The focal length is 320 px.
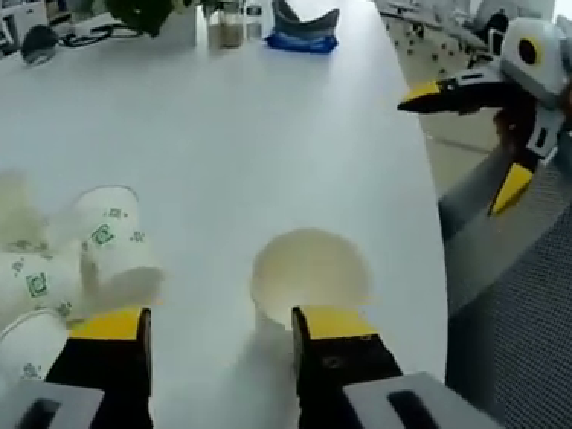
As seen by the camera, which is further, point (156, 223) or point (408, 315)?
point (156, 223)

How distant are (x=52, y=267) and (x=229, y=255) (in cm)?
15.7

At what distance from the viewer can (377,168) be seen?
1.348 feet

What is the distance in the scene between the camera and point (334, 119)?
489mm

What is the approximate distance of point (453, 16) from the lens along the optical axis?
10.358ft

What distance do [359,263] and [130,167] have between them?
304 mm

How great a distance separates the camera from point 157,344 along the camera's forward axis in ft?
0.746

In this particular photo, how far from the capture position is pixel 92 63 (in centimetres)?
60.4

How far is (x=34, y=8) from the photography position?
5.848 feet

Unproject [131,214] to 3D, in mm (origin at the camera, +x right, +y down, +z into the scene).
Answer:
(-124, 3, 242)

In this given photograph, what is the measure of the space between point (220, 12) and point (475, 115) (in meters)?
2.516

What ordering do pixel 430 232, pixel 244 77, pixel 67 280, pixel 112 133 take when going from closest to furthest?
pixel 67 280
pixel 430 232
pixel 112 133
pixel 244 77

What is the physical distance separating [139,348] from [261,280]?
0.341ft

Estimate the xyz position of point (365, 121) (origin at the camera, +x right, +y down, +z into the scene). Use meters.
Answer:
(0.131, -0.143, 0.493)

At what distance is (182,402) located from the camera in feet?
0.654

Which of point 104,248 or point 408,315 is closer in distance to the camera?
point 104,248

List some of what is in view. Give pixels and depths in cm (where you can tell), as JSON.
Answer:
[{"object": "mesh chair", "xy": [557, 310]}, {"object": "white table", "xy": [226, 121], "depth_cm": 45.6}]

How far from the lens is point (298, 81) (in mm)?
577
